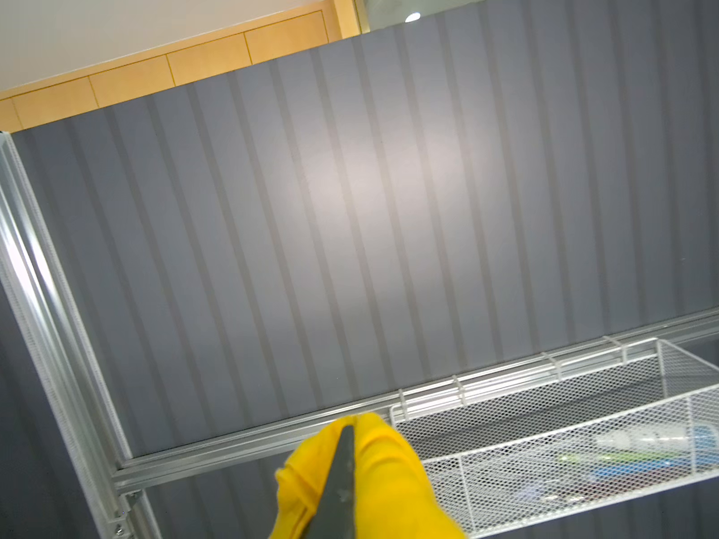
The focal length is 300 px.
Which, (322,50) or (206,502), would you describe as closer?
(322,50)

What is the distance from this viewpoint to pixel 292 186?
16.45 inches

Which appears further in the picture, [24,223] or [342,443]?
[24,223]

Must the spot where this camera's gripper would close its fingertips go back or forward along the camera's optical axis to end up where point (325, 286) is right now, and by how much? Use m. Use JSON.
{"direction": "forward", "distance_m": 0.345}

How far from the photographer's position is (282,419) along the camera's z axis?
1.535 feet

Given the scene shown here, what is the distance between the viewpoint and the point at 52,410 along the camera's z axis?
0.405m

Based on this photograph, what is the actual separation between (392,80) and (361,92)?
44 mm

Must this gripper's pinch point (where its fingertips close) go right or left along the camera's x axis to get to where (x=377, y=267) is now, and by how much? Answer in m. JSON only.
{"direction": "right", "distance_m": 0.027}

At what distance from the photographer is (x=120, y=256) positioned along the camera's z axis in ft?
1.393

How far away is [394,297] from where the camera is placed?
444 mm

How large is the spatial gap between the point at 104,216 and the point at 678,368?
81.1cm

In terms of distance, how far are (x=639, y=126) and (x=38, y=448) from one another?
2.917ft

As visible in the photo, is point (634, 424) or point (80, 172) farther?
point (80, 172)

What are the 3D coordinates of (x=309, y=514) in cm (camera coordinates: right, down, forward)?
(-1.5, 6.9, 9.1)

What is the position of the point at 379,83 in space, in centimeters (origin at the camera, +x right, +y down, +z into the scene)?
(2.6, -23.1, 40.2)

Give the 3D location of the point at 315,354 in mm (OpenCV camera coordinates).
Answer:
(-66, 119, 454)

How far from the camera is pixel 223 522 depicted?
19.09 inches

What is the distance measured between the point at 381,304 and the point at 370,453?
367 millimetres

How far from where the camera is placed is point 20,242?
0.393 metres

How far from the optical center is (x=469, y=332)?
45.5cm

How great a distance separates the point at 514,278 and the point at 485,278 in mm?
43

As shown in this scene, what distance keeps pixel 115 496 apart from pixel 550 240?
0.723 meters

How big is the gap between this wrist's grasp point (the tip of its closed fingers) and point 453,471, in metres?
0.316

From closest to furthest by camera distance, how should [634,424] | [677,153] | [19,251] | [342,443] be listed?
[342,443]
[634,424]
[19,251]
[677,153]

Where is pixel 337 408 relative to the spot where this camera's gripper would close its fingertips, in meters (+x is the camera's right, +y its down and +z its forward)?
(-0.032, 0.147, 0.367)

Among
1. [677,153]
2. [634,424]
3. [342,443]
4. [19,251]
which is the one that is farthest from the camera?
[677,153]

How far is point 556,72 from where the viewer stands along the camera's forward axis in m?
0.407
